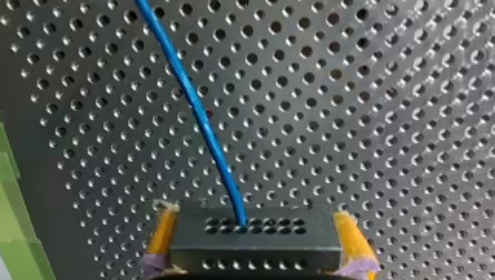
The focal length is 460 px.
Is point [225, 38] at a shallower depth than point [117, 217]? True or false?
True
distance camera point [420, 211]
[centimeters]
39.5 cm
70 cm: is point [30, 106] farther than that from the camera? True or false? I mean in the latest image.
False
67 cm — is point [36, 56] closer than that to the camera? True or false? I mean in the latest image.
True
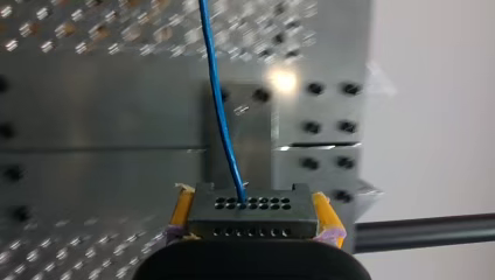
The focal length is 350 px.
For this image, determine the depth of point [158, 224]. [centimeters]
26.7 cm
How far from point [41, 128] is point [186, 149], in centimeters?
9.5 cm
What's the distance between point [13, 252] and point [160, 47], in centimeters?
18.0 cm
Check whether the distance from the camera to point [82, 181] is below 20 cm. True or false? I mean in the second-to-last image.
False
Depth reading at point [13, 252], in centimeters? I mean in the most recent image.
25.1 cm
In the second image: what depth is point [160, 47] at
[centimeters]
23.6 cm
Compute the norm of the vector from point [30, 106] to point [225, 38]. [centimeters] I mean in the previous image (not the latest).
16.5 cm
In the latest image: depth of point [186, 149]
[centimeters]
25.7 cm
